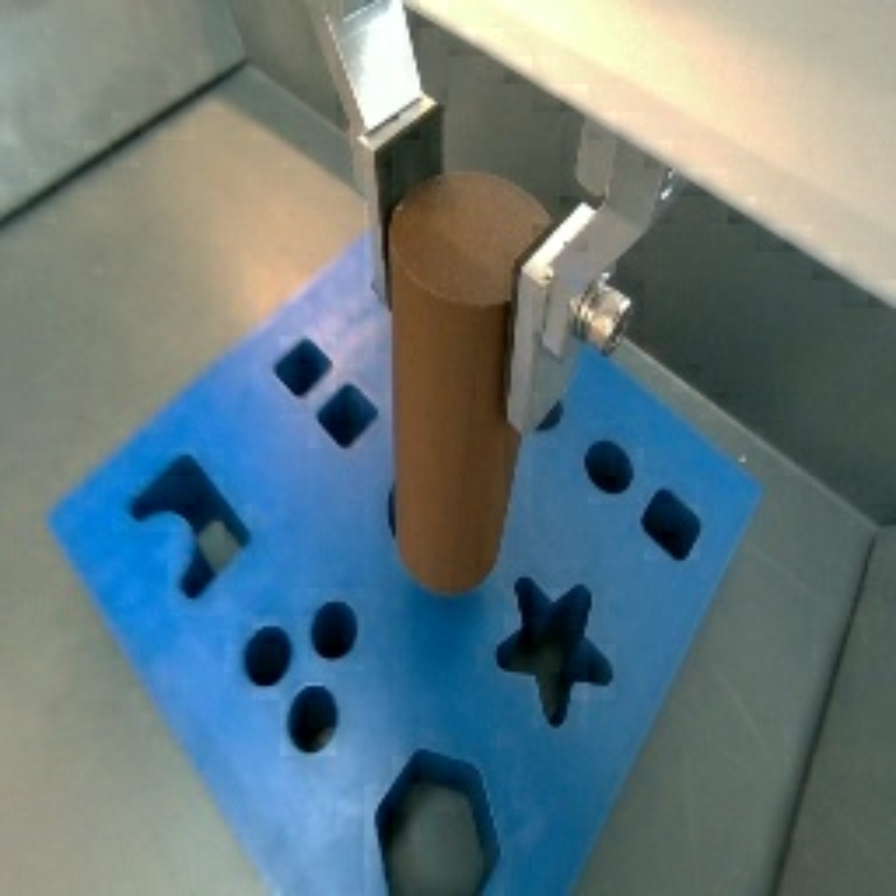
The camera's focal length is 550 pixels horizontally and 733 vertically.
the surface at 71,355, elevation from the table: 0 centimeters
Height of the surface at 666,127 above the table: 22 centimeters
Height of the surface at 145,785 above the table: 0 centimeters
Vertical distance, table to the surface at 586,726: 5 centimeters
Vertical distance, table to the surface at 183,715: 5 centimeters
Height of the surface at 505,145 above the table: 5 centimeters
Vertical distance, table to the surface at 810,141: 23 centimeters
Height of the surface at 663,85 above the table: 23 centimeters
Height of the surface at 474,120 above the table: 5 centimeters
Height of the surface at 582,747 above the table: 5 centimeters
